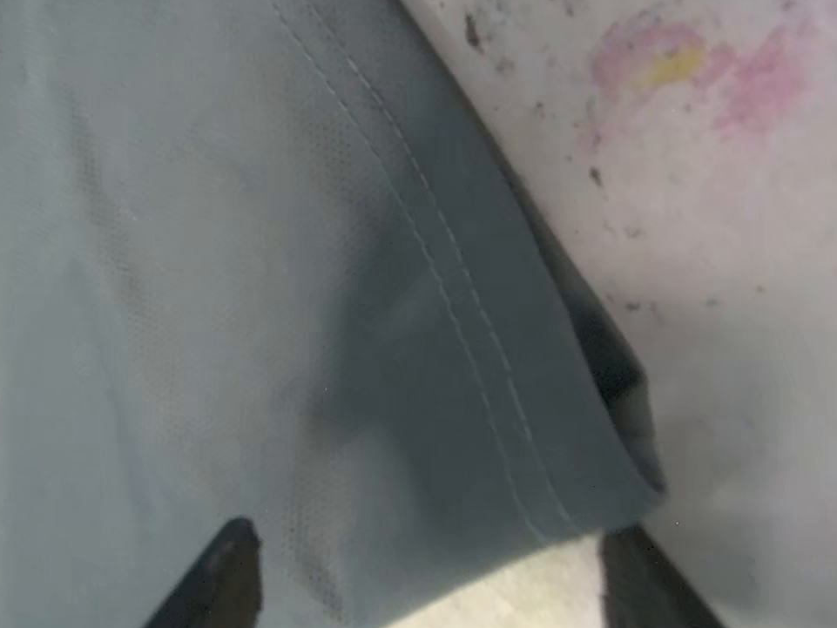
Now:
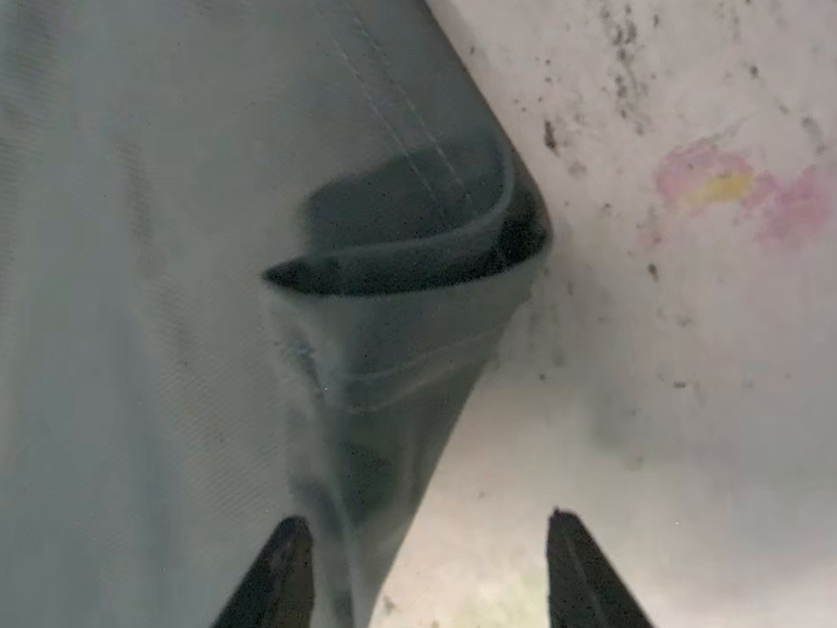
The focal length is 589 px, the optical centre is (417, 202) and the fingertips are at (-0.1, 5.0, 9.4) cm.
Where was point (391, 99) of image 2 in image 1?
[306, 12]
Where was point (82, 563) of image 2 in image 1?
[83, 508]
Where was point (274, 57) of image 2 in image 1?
out of view
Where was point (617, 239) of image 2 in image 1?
[553, 143]
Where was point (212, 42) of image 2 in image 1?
out of view
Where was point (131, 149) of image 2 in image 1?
[72, 96]
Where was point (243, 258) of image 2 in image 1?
[183, 200]
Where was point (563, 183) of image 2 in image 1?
[490, 85]
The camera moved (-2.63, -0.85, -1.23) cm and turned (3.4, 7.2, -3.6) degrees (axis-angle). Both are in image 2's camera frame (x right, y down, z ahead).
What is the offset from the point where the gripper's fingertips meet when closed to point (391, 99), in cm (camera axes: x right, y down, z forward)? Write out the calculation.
Same point in image 1: (306, 12)
Lens distortion: small
Corrected for the turn = (306, 12) rotated by (-3.4, -7.2, 3.6) degrees = (241, 36)
Parallax in x = 241 - 391 = -150 px
Pixels from centre = 241 - 417 = -176 px
Depth = (focal length * move right - pixels from centre * move ahead) / parallax = (589 * (-2.63) - (-176) * (-1.23)) / (-150) = (-1549.07 - 216.48) / (-150) = -1765.55 / (-150) = 11.8 cm
Right of the camera: about -0.5 cm
Down from the camera: about -1.9 cm
Offset = (right, down, depth) - fingertips = (-0.5, -1.9, 11.8) - (-0.1, 5.0, 9.4) = (-0.4, -6.9, 2.4) cm
Is that point where the fingertips would close? no
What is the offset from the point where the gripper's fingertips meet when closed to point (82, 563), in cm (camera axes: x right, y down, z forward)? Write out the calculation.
Same point in image 1: (83, 508)
Lens distortion: small
Corrected for the turn = (83, 508) rotated by (-3.4, -7.2, 3.6) degrees = (-60, 557)
Parallax in x = -60 - 82 = -142 px
Pixels from centre = -60 - 417 = -477 px
Depth = (focal length * move right - pixels from centre * move ahead) / parallax = (589 * (-2.63) - (-477) * (-1.23)) / (-142) = (-1549.07 - 586.71) / (-142) = -2135.78 / (-142) = 15.0 cm
Right of the camera: about -8.6 cm
Down from the camera: about 8.6 cm
Offset = (right, down, depth) - fingertips = (-8.6, 8.6, 15.0) - (-0.1, 5.0, 9.4) = (-8.5, 3.6, 5.6) cm
Is that point where the fingertips would close? no
